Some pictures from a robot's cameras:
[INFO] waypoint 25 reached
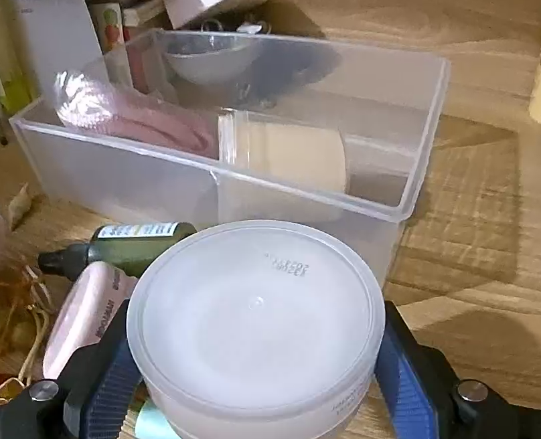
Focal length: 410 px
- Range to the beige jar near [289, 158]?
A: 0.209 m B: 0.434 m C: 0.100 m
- A: 0.209 m
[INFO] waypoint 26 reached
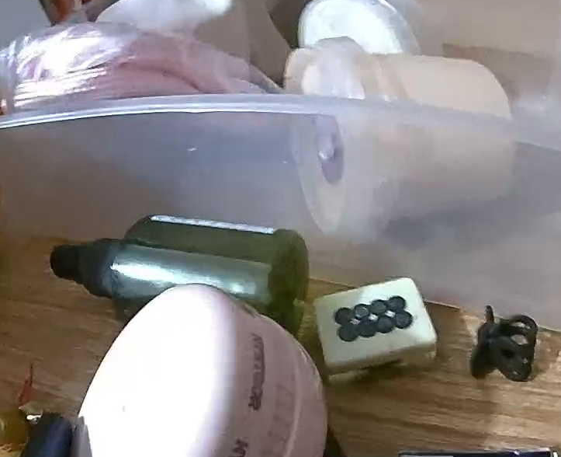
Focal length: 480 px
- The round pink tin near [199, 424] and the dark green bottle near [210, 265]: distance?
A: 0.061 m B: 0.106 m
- A: 0.061 m
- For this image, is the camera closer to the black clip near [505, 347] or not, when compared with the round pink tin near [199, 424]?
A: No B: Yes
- A: No
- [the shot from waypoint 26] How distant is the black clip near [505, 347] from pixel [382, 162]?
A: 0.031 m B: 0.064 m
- B: 0.064 m
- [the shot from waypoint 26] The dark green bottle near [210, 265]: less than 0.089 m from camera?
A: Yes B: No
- B: No
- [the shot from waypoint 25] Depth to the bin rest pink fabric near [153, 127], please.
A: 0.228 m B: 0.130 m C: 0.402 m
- A: 0.228 m
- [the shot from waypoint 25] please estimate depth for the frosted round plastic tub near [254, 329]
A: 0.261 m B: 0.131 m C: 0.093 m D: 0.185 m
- C: 0.093 m
